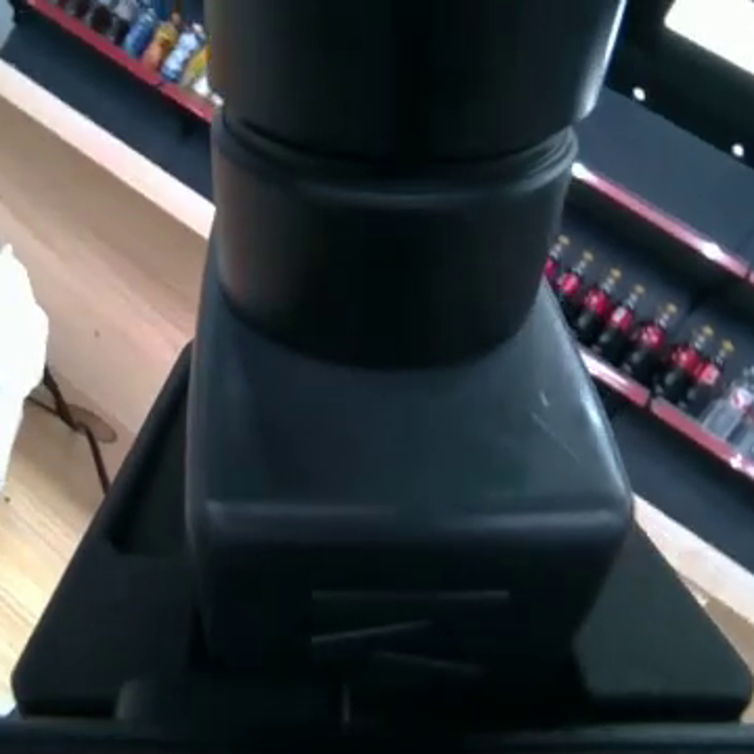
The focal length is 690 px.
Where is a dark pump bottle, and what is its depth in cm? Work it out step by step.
Position in the image: (641, 363)
Edges: (635, 377), (665, 303)
Span in pixels = sqrt((665 - 635)^2 + (377 - 303)^2) = 80 px
Real span: about 20.6 cm
Distance from the camera = focal length * real span / span in pixels = 690 * 20.6 / 80 = 177.7 cm
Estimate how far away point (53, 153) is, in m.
0.51
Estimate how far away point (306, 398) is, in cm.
6.2
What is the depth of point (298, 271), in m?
0.06
